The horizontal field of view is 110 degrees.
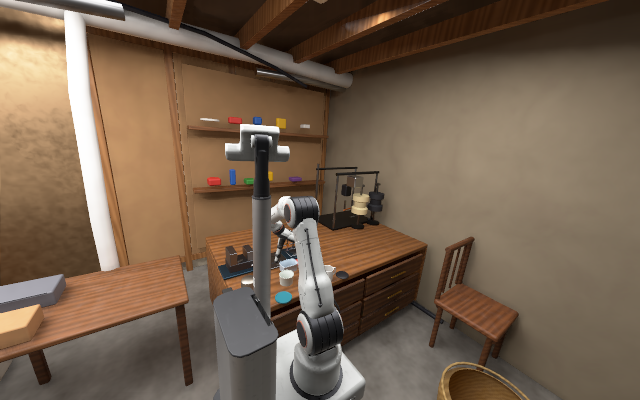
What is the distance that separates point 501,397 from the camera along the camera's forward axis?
143.7 cm

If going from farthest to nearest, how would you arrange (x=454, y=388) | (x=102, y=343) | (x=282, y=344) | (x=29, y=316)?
(x=102, y=343) → (x=454, y=388) → (x=29, y=316) → (x=282, y=344)

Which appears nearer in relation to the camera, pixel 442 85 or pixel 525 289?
pixel 525 289

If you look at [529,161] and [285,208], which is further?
[529,161]

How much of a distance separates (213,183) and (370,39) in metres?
2.196

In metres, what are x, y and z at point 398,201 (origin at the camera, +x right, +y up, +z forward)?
(0.915, -0.017, 2.621)

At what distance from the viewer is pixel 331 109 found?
11.243 ft

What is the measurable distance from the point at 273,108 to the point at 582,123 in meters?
2.775

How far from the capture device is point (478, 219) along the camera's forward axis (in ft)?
6.465

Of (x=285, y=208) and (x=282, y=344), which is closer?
(x=285, y=208)

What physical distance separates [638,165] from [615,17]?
86.3 cm

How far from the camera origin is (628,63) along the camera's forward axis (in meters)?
1.278

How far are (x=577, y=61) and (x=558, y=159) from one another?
0.612 meters

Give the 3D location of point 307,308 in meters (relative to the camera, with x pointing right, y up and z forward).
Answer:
(-0.036, -0.310, 0.643)

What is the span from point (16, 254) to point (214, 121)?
2.094 meters

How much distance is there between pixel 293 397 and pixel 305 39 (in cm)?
281.1

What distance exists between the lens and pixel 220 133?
259.9cm

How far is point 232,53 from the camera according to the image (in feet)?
7.051

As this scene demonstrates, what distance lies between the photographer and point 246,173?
2892 mm

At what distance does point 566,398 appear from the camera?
1.631 metres

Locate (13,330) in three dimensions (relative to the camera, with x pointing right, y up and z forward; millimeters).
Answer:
(-1384, -589, 1015)

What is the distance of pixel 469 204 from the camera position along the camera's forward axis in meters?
2.016

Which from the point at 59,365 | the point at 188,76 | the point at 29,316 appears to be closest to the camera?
the point at 29,316
